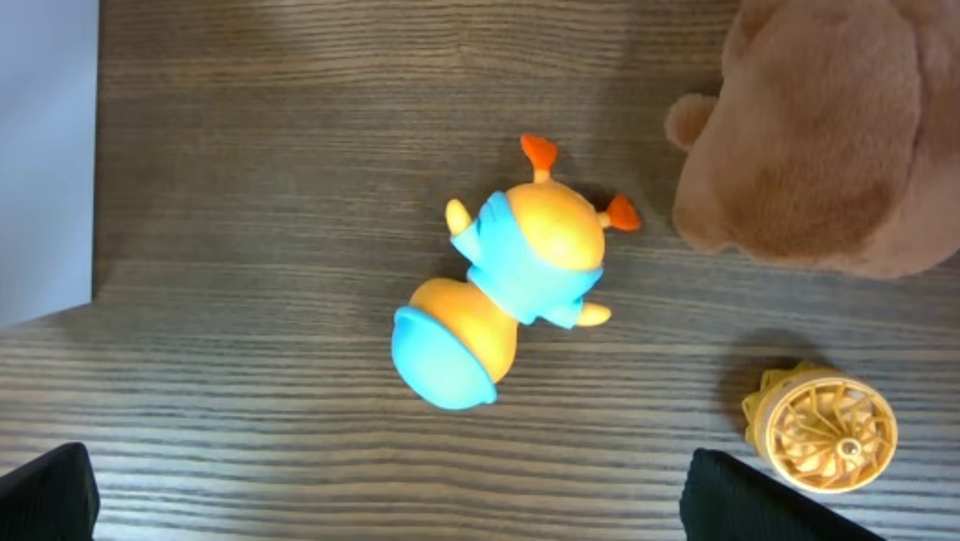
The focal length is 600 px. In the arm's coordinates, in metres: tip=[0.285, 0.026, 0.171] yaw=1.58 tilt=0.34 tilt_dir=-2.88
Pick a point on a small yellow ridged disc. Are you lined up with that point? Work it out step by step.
Small yellow ridged disc: pixel (821, 431)
Spot straight below the gripper: (427, 309)
Offset right in the image ≈ 0.161 m
Offset up in the image ≈ -0.049 m
Image right, in the arm's axes = (cos(yaw), sin(yaw)) = (cos(1.58), sin(1.58)) = (-0.009, 1.000)
Image up, in the arm's axes = (-sin(yaw), cos(yaw)) = (-1.000, -0.009)
Move = offset right · image right + offset up · image up = 0.161 · (-0.009, 1.000) + (-0.049) · (-1.000, -0.009) = (0.048, 0.161) m
Goal = tip + move = (0.285, 0.026) + (0.048, 0.161) = (0.333, 0.187) m
Distance to move = √(0.048² + 0.161²) = 0.168 m
Lined up (within 0.02 m)? 0.168 ≥ 0.02, so no
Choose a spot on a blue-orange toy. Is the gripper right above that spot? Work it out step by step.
Blue-orange toy: pixel (532, 242)
Spot straight below the gripper: (427, 309)
Offset right in the image ≈ 0.039 m
Offset up in the image ≈ 0.027 m
Image right, in the arm's axes = (cos(yaw), sin(yaw)) = (cos(1.58), sin(1.58)) = (-0.009, 1.000)
Image up, in the arm's axes = (-sin(yaw), cos(yaw)) = (-1.000, -0.009)
Move = offset right · image right + offset up · image up = 0.039 · (-0.009, 1.000) + 0.027 · (-1.000, -0.009) = (-0.027, 0.039) m
Goal = tip + move = (0.285, 0.026) + (-0.027, 0.039) = (0.258, 0.065) m
Distance to move = √((-0.027)² + 0.039²) = 0.047 m
Lined up (within 0.02 m)? 0.047 ≥ 0.02, so no
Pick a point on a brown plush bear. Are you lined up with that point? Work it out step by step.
Brown plush bear: pixel (832, 178)
Spot straight below the gripper: (427, 309)
Offset right in the image ≈ 0.124 m
Offset up in the image ≈ 0.051 m
Image right, in the arm's axes = (cos(yaw), sin(yaw)) = (cos(1.58), sin(1.58)) = (-0.009, 1.000)
Image up, in the arm's axes = (-sin(yaw), cos(yaw)) = (-1.000, -0.009)
Move = offset right · image right + offset up · image up = 0.124 · (-0.009, 1.000) + 0.051 · (-1.000, -0.009) = (-0.052, 0.124) m
Goal = tip + move = (0.285, 0.026) + (-0.052, 0.124) = (0.233, 0.150) m
Distance to move = √((-0.052)² + 0.124²) = 0.134 m
Lined up (within 0.02 m)? 0.134 ≥ 0.02, so no
